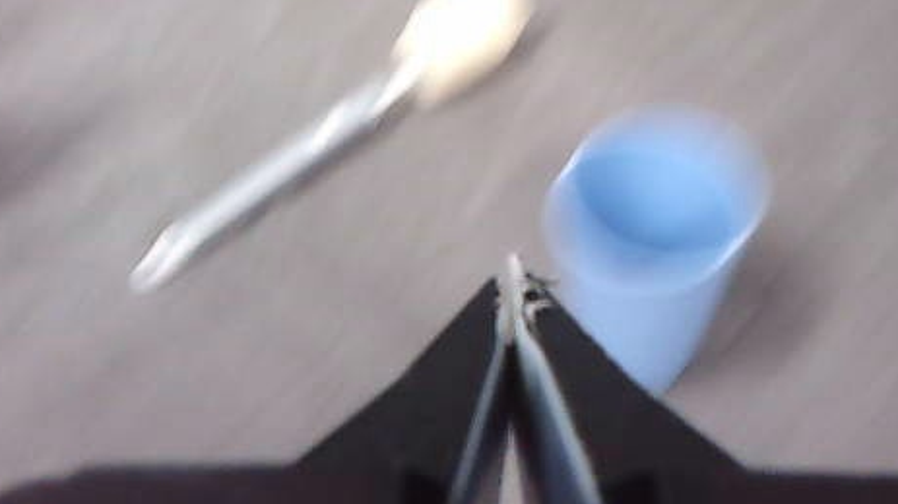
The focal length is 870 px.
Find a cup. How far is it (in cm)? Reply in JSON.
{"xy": [656, 206], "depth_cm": 40.9}
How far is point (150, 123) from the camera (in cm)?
56.5
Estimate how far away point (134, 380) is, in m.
0.430
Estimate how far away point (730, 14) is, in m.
0.638
